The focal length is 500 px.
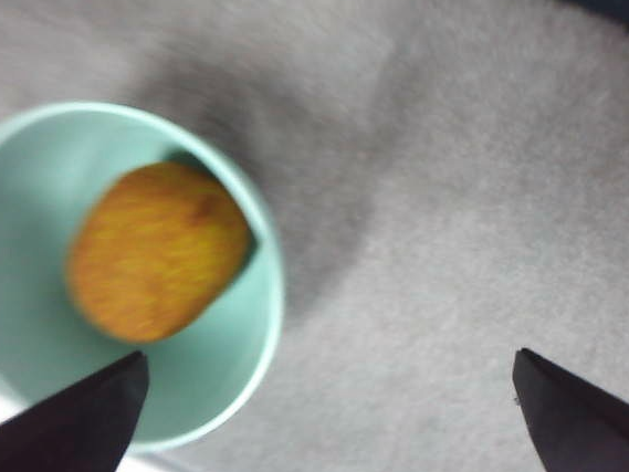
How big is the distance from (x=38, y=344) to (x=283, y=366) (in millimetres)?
98

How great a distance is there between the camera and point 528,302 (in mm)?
199

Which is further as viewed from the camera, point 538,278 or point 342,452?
point 342,452

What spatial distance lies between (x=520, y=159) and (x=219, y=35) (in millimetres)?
126

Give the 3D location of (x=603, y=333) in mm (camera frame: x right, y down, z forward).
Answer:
(116, 39, 197)

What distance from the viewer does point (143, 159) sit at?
197mm

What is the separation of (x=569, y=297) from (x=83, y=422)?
0.177 m

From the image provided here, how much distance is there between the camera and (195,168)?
190mm

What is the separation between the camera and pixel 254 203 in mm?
161

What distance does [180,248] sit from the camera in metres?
0.174

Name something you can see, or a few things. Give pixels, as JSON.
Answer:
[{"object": "bowl", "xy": [263, 273]}]

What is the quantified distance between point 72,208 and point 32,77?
6.0 centimetres

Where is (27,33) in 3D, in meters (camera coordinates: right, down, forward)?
(-0.119, -0.084, 0.212)

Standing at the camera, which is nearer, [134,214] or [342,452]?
[134,214]

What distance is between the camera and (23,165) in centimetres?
17.5

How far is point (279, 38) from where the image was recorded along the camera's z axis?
0.195 m

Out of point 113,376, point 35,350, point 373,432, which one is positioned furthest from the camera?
point 373,432

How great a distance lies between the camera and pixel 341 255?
209 millimetres
